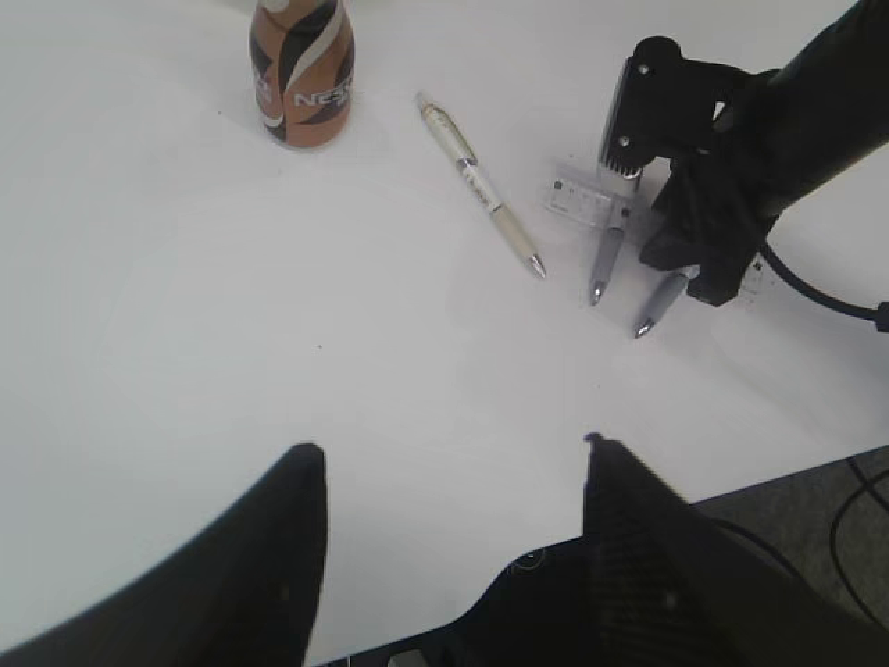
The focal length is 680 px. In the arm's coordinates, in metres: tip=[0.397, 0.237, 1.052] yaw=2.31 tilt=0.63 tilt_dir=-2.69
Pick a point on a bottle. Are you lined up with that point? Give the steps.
Bottle: pixel (300, 38)
Spot straight below the gripper: (349, 478)
Gap right in the image ≈ -0.039 m
Gap up in the image ≈ 0.213 m
Image right, in the arm's axes = (cos(yaw), sin(yaw)) = (cos(2.31), sin(2.31)) = (-0.674, 0.739)
Image up, in the arm's axes = (-sin(yaw), cos(yaw)) = (-0.739, -0.674)
Move = gap right * image right + gap up * image up = -0.039 * (-0.674, 0.739) + 0.213 * (-0.739, -0.674) = (-0.131, -0.172) m
New position = tip + move = (0.397, 0.237) + (-0.131, -0.172) = (0.266, 0.065) m
Length of the move = sqrt((-0.131)^2 + (-0.172)^2) = 0.216 m
Lined up (within 0.02 m)? 0.216 >= 0.02, so no
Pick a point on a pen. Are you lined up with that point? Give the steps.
Pen: pixel (439, 124)
Spot straight below the gripper: (349, 478)
Gap right in the image ≈ 0.050 m
Gap up in the image ≈ 0.230 m
Image right, in the arm's axes = (cos(yaw), sin(yaw)) = (cos(2.31), sin(2.31)) = (-0.674, 0.739)
Image up, in the arm's axes = (-sin(yaw), cos(yaw)) = (-0.739, -0.674)
Move = gap right * image right + gap up * image up = 0.050 * (-0.674, 0.739) + 0.230 * (-0.739, -0.674) = (-0.204, -0.118) m
New position = tip + move = (0.397, 0.237) + (-0.204, -0.118) = (0.193, 0.119) m
Length of the move = sqrt((-0.204)^2 + (-0.118)^2) = 0.236 m
Lined up (within 0.02 m)? 0.236 >= 0.02, so no
